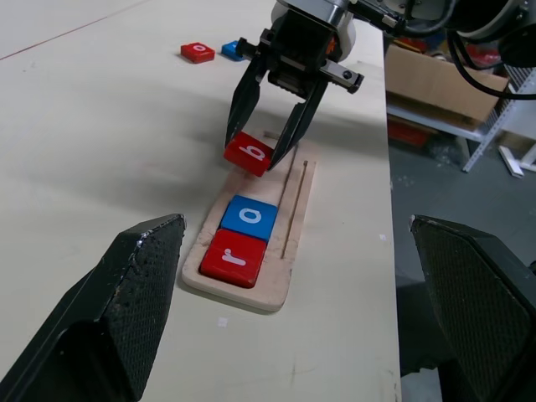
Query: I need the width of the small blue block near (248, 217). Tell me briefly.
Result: Best guess: 3 cm.
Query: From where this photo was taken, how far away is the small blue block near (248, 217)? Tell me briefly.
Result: 22 cm, roughly.
